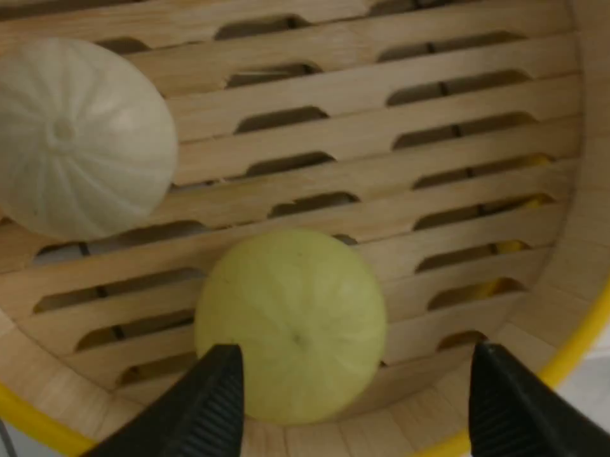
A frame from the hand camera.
Operator: Tell me if the spot at pixel [579, 383] is beyond 18 centimeters from the camera. Yes or no?
Robot: yes
Operator: Quick one: depth of the spot at pixel [79, 289], in centimeters?
Robot: 18.6
Operator: How far into the scene is the spot at pixel [139, 59], counting from the camera, in centimeters?
Robot: 18.0
